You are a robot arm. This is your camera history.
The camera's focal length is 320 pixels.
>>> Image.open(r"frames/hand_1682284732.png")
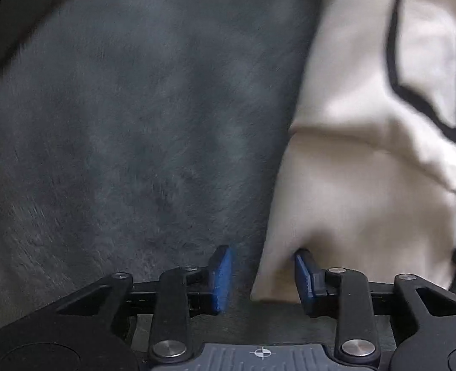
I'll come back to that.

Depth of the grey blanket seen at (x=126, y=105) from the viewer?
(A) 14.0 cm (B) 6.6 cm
(A)
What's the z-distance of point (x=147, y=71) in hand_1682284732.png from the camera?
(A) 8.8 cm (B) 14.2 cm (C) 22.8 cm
(B)
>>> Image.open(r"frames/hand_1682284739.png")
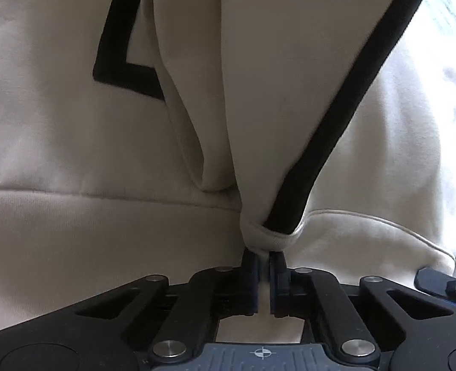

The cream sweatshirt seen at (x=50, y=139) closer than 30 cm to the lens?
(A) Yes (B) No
(A)
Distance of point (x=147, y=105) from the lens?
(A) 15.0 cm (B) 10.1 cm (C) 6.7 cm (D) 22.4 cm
(A)
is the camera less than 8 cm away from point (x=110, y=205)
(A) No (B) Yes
(A)
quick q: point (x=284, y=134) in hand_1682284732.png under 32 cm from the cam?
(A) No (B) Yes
(B)
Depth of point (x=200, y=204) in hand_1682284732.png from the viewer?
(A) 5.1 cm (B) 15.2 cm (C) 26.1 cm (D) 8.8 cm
(B)
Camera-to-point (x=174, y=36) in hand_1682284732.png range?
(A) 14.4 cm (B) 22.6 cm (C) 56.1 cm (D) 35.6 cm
(A)
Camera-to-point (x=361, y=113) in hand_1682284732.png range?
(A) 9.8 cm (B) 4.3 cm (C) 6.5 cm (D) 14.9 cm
(D)
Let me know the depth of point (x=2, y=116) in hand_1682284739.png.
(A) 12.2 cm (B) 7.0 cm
(A)
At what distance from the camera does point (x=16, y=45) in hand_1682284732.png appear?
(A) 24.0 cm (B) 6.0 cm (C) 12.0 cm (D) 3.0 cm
(C)
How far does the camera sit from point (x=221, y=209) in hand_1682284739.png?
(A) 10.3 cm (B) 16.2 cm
(B)
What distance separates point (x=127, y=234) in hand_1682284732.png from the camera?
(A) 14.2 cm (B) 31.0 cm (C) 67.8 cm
(A)
